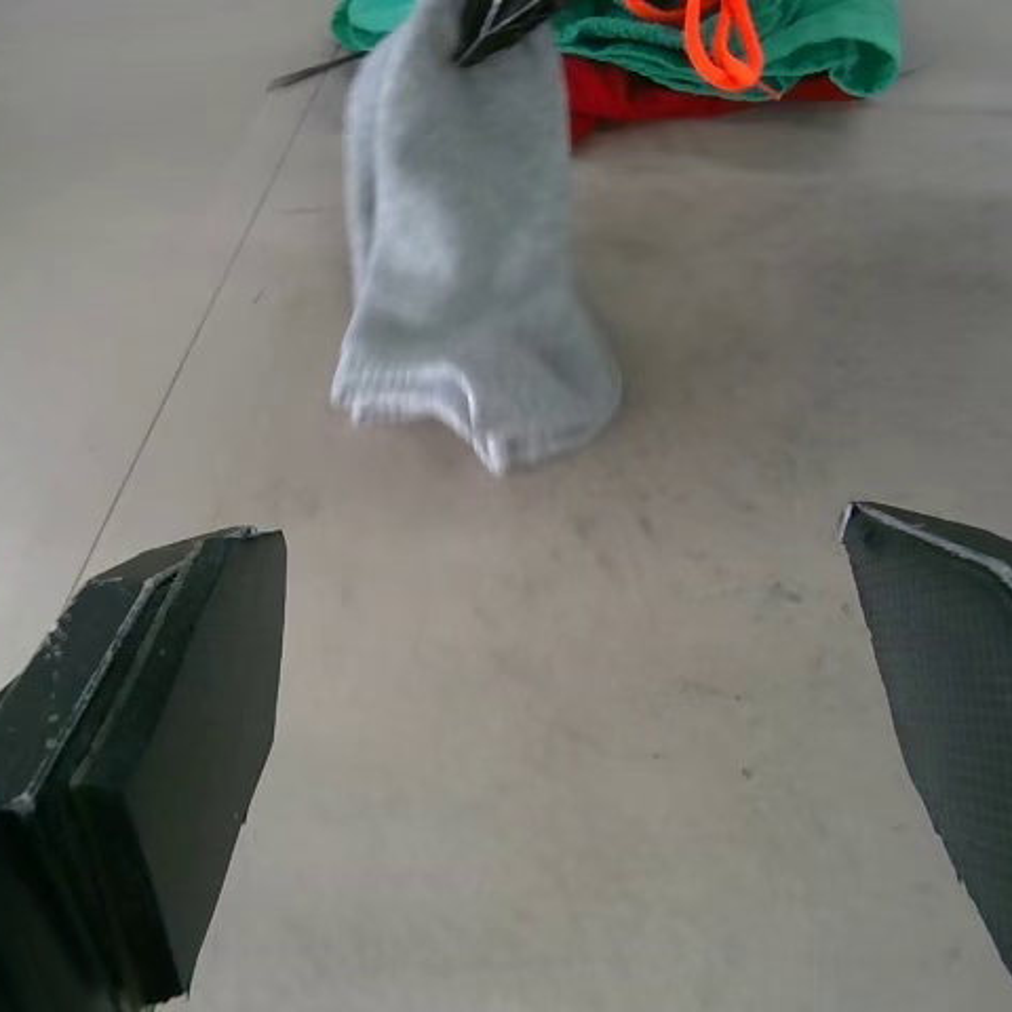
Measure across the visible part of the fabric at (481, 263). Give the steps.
True span ≈ 13.3 cm
Edges: (472, 448), (493, 57)
Span in pixels = √((493 − 472)² + (448 − 57)²) = 392 px
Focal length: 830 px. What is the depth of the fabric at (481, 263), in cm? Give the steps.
Depth = focal length × true span ÷ span in pixels = 830 × 13.3 ÷ 392 = 28.2 cm
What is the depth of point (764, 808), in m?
0.193
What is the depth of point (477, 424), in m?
0.260
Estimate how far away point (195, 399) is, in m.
0.310
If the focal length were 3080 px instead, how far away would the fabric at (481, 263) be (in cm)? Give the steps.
Depth = focal length × true span ÷ span in pixels = 3080 × 13.3 ÷ 392 = 104.5 cm
